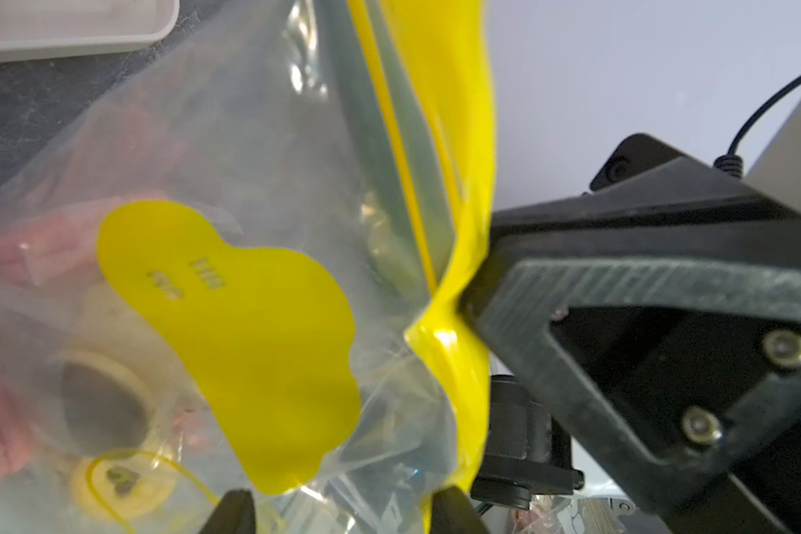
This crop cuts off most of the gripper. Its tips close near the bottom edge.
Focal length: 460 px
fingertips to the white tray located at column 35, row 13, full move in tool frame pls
121 millimetres left; 85 millimetres up; 146 millimetres forward

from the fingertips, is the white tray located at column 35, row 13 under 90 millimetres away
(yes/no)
No

